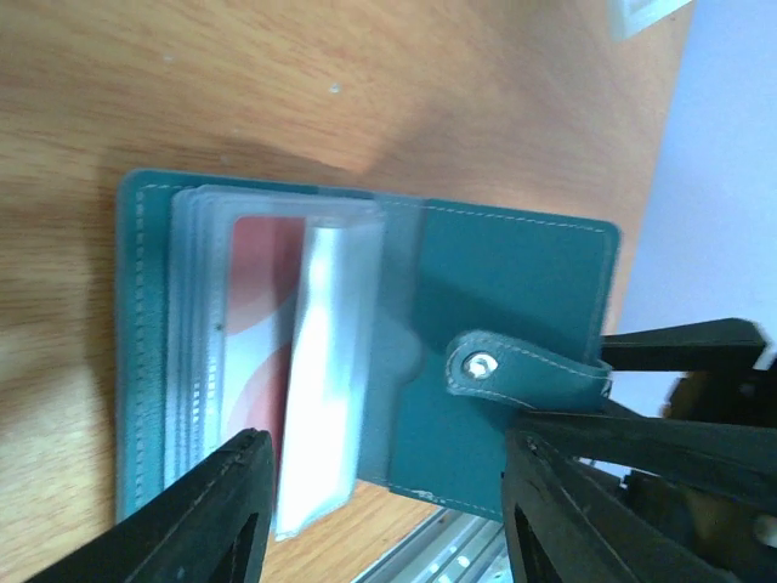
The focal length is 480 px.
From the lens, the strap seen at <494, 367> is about 13.7 cm away.
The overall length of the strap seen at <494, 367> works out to 4.6 cm.
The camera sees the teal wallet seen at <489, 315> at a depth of 13.9 cm.
